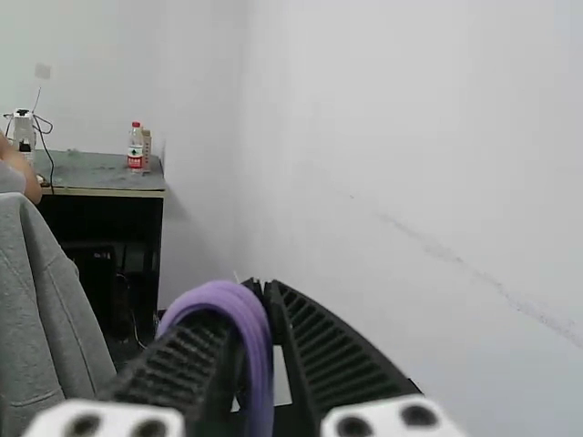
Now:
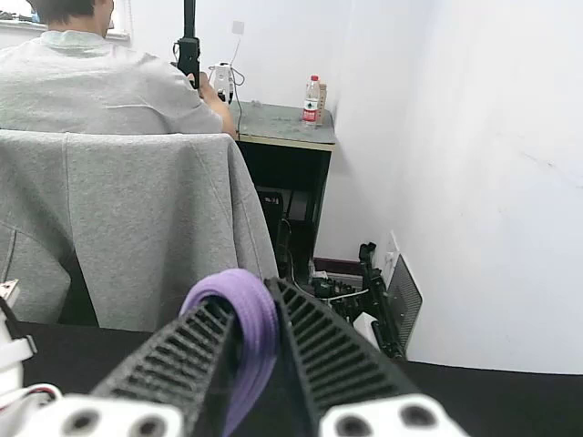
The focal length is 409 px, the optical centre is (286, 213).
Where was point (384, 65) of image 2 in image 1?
[206, 111]
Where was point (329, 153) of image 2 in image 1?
[161, 200]
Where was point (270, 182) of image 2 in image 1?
[98, 236]
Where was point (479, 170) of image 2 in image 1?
[299, 205]
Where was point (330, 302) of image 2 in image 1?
hidden
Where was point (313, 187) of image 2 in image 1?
[149, 236]
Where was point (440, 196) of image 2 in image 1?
[271, 232]
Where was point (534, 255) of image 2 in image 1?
[350, 277]
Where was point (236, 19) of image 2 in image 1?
[40, 62]
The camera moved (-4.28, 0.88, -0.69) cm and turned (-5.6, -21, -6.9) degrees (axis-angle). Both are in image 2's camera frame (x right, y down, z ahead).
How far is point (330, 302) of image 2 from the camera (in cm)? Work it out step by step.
Match in image 1: hidden, so can't triangulate
Estimated depth ≈ 169.5 cm
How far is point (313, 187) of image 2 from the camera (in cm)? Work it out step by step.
Match in image 1: (149, 236)
Lens distortion: small
Without the rotation = (149, 236) rotated by (5.6, 21, 6.9) degrees = (304, 189)
Shift in x = 304 - 313 = -9 px, too small to triangulate
Estimated depth ≈ 199.7 cm
